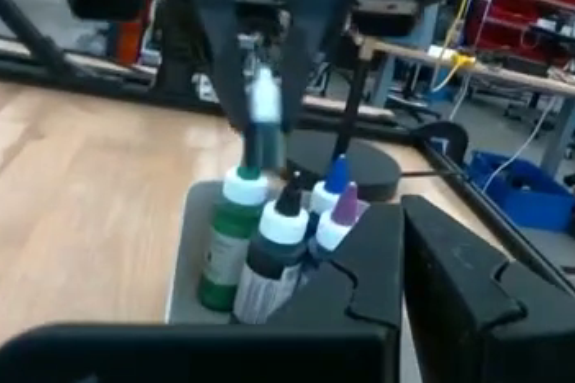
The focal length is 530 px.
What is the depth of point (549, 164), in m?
2.967
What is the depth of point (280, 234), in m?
0.309
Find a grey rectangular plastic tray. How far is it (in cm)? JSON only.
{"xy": [187, 311], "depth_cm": 35.0}
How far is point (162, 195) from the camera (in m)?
0.489
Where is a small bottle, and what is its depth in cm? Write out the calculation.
Pixel: (277, 243)
Opposite edges: (251, 243), (302, 257)
Size in pixels = √((302 - 251)² + (257 - 243)²) = 53 px
Actual size ≈ 3.1 cm
Depth = focal length × actual size / size in pixels = 530 × 3.1 / 53 = 31.0 cm
